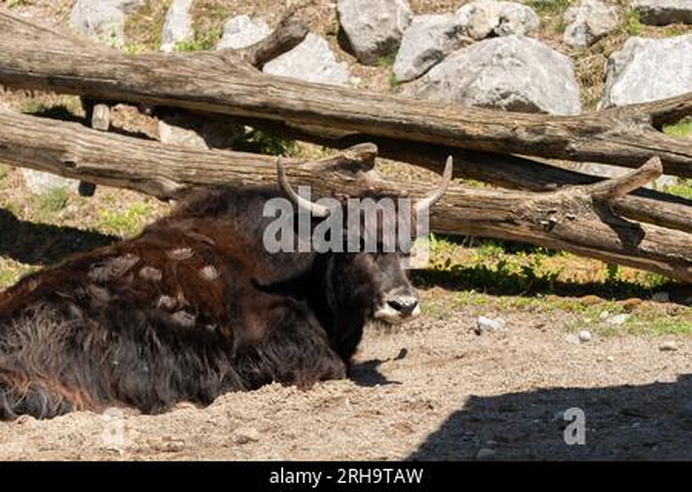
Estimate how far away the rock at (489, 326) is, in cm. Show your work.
Edges: (474, 328), (504, 321)
Actual span ≈ 23.2 cm
Span in the image = sqrt((504 - 474)^2 + (328 - 321)^2) = 31 px
Focal length ≈ 1280 px
Distance from the camera = focal length * actual span / span in the image = 1280 * 23.2 / 31 = 957.9 cm
